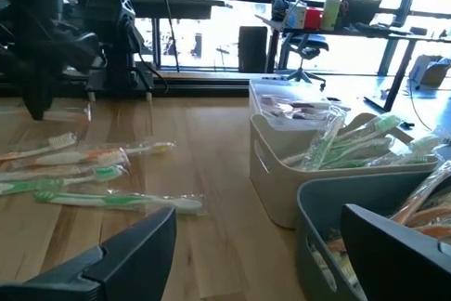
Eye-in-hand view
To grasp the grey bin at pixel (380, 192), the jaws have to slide right.
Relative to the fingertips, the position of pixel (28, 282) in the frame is lower.
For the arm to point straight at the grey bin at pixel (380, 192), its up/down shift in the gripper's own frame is 3.0 inches down.
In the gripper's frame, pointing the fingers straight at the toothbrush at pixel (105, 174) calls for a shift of 6.8 inches left and 3.4 inches down.
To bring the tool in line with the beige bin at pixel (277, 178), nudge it right.
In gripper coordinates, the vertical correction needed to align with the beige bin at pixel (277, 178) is 2.5 inches down.
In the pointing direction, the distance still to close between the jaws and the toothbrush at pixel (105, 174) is 9.7 inches.
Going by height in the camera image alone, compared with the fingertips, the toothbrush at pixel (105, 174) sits higher.
